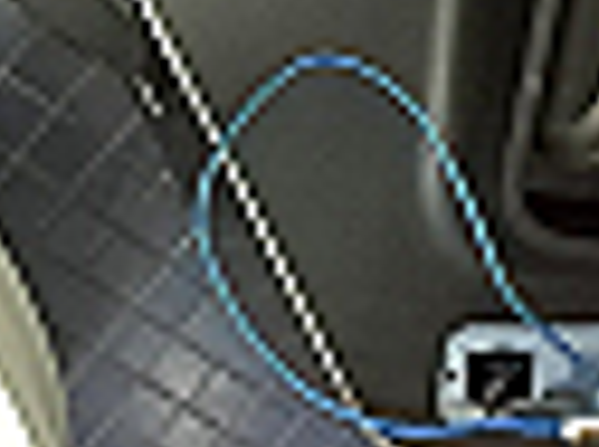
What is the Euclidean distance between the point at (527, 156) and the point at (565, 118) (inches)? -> 2.2 inches
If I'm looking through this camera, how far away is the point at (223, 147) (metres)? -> 0.385 metres
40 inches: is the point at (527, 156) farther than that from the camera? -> nope
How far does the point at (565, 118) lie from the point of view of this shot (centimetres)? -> 38.2 centimetres
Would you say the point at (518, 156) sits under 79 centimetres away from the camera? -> yep
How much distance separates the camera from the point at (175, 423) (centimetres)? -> 72.0 centimetres
